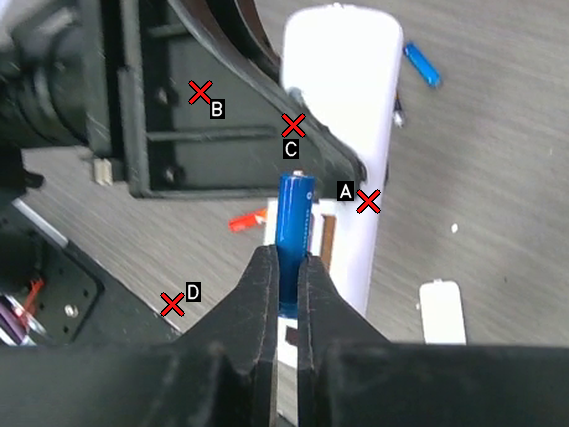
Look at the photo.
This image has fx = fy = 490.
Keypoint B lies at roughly eighteen centimetres from the camera.
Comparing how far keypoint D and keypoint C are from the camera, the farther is keypoint D.
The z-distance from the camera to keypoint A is eighteen centimetres.
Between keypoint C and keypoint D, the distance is thirty centimetres.
